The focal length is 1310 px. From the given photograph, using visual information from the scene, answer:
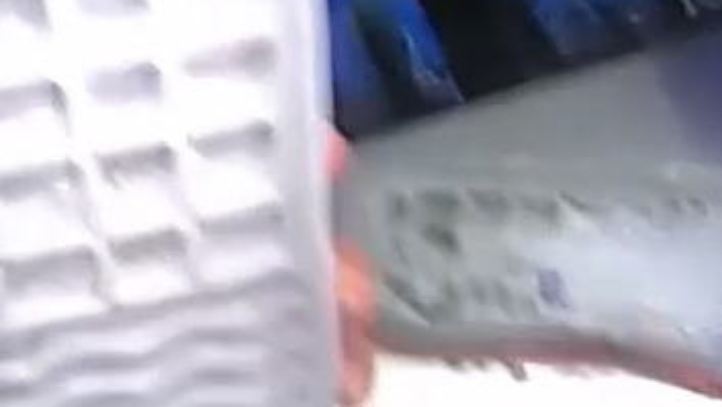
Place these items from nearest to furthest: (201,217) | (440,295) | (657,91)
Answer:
1. (201,217)
2. (440,295)
3. (657,91)

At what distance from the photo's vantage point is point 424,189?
533mm

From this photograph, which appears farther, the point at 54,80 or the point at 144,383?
the point at 144,383

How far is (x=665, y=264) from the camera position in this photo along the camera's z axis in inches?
20.73

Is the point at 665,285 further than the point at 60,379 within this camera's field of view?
Yes

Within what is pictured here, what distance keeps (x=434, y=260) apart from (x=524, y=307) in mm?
40

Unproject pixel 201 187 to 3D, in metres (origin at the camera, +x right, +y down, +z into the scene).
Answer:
(-0.030, -0.003, 0.245)

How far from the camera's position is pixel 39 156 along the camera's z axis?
229 mm

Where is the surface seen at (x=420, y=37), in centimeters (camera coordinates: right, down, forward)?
(2.8, -7.7, 61.9)

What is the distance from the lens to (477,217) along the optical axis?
1.735ft

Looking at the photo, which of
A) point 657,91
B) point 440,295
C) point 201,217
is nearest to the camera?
point 201,217

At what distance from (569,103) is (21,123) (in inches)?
14.81

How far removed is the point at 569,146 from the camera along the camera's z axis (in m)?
0.555

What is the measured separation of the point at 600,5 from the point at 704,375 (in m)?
0.208

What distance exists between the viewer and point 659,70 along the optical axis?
60.6 centimetres

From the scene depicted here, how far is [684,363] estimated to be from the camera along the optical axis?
50.5cm

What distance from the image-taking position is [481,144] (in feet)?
1.795

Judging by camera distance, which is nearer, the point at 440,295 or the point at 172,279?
the point at 172,279

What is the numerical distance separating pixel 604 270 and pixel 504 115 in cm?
8.4

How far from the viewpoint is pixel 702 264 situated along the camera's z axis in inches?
20.78

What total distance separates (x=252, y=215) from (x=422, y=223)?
27.4cm

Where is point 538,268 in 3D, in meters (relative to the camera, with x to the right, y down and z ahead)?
(0.071, 0.026, 0.522)
